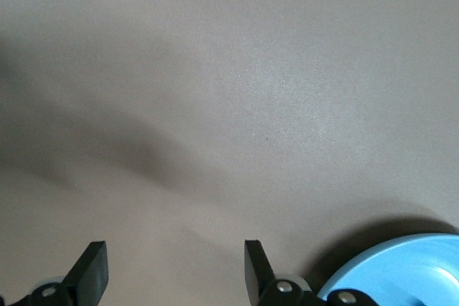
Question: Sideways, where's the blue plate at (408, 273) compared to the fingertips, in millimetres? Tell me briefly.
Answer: Looks like 184 mm right.

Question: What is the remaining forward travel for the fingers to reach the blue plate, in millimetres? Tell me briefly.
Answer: Approximately 86 mm.

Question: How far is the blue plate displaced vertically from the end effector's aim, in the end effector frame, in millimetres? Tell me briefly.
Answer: Just 64 mm down.

